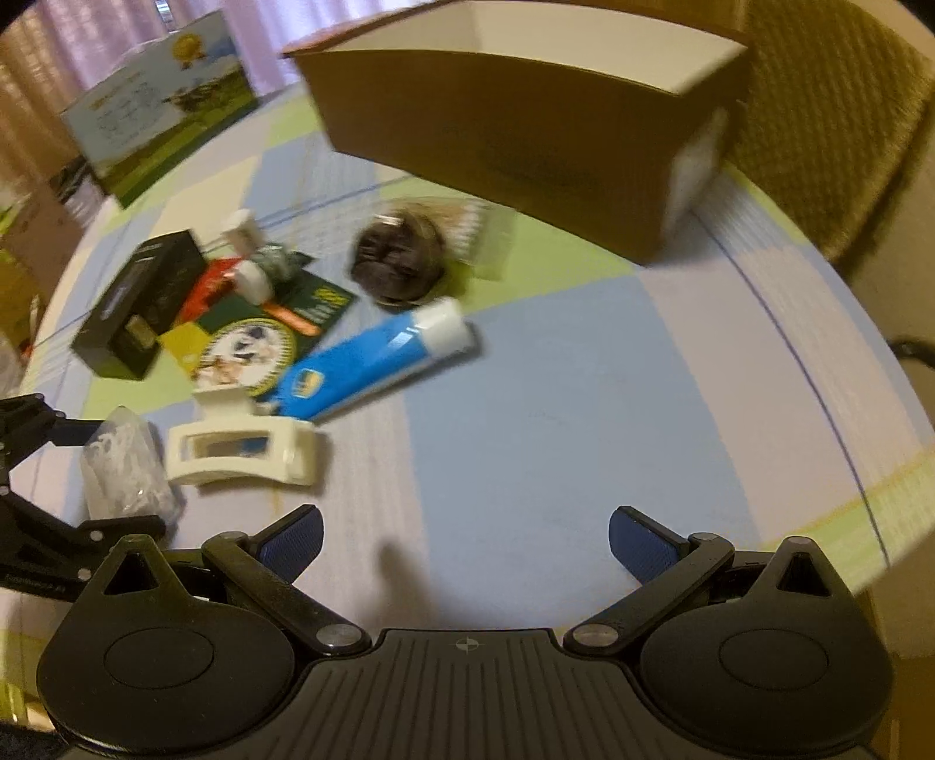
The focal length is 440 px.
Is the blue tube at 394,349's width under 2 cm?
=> no
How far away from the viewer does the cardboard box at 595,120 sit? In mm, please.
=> 182
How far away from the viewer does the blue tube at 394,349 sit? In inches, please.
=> 8.6
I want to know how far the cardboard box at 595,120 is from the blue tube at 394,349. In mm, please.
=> 160
